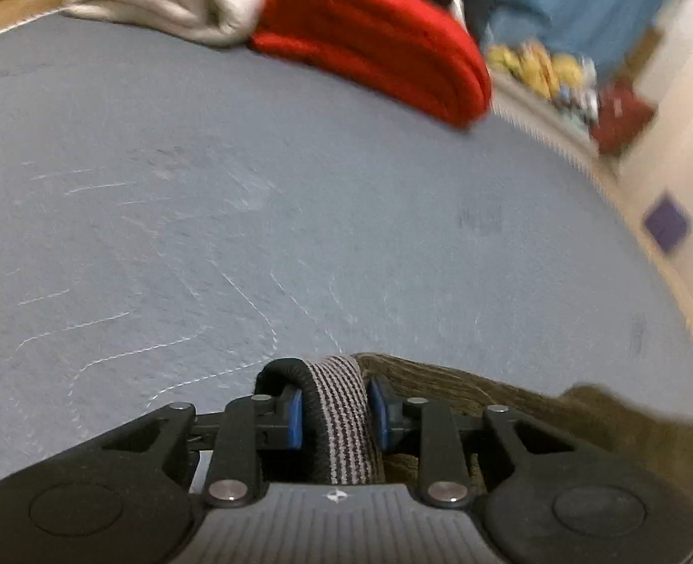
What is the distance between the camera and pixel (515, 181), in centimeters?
74.7

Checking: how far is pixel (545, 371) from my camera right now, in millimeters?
363

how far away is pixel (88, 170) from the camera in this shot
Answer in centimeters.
29.4

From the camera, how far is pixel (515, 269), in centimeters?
47.9

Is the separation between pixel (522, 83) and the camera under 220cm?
Yes

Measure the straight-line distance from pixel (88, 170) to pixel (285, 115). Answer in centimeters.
30.8

